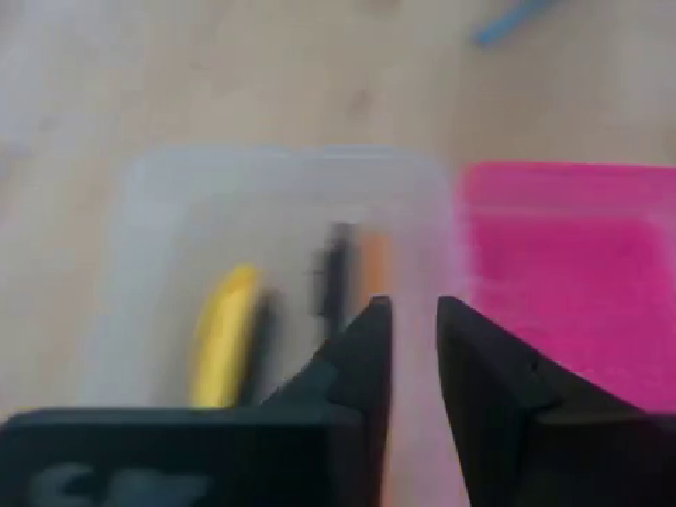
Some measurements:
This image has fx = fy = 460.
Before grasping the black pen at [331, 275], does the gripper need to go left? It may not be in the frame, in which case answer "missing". yes
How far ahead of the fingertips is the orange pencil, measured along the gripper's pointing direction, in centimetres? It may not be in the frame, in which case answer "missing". ~9.2 cm
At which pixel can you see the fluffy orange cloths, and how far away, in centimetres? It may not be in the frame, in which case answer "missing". missing
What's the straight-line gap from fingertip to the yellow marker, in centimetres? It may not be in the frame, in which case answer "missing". ~9.1 cm
